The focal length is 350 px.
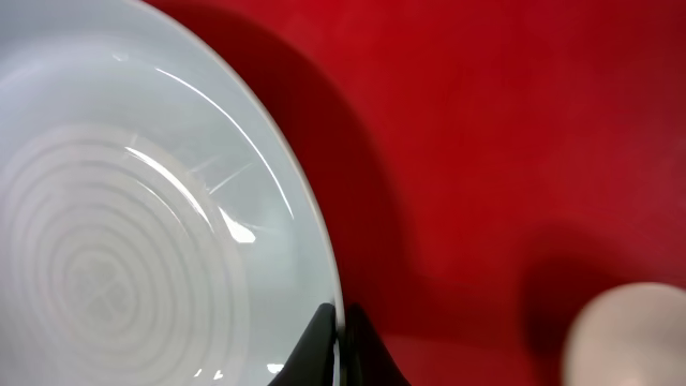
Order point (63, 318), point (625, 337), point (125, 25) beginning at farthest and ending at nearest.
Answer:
point (63, 318)
point (125, 25)
point (625, 337)

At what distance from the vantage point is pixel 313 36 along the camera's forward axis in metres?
0.093

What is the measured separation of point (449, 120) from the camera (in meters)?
0.086

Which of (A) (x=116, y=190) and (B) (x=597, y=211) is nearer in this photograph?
(B) (x=597, y=211)

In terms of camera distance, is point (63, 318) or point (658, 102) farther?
point (63, 318)

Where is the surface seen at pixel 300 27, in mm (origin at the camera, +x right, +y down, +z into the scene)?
(-10, -44, 93)

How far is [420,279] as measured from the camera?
0.094m

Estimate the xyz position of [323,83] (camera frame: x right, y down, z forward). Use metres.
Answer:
(-0.004, -0.029, 0.094)

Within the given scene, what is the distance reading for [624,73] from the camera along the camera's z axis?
76 millimetres

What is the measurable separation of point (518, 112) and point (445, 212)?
30 millimetres

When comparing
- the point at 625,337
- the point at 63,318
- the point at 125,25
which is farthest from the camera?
the point at 63,318

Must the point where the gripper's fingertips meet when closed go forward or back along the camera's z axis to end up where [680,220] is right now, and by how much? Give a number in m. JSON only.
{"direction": "back", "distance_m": 0.018}

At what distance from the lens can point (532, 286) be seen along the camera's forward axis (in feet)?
0.283

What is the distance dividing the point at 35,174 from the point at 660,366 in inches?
7.23

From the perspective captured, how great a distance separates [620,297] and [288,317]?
81 millimetres

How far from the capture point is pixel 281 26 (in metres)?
0.095

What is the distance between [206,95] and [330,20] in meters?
0.041

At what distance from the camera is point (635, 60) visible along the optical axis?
0.246ft

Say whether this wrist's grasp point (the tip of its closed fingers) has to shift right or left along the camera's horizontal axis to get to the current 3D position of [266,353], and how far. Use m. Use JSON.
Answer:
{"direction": "left", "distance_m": 0.022}

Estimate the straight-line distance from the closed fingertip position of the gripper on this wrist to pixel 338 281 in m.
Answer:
0.010

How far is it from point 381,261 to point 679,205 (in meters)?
0.068

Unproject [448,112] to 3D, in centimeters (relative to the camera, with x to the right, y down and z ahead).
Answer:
(2.7, -2.0, 8.6)

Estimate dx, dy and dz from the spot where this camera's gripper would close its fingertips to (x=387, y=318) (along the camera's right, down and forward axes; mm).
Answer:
(14, 1, 3)

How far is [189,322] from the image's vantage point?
110 millimetres

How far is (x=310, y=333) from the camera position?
0.239ft

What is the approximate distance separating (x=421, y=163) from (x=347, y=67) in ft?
0.105

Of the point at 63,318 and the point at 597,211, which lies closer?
the point at 597,211
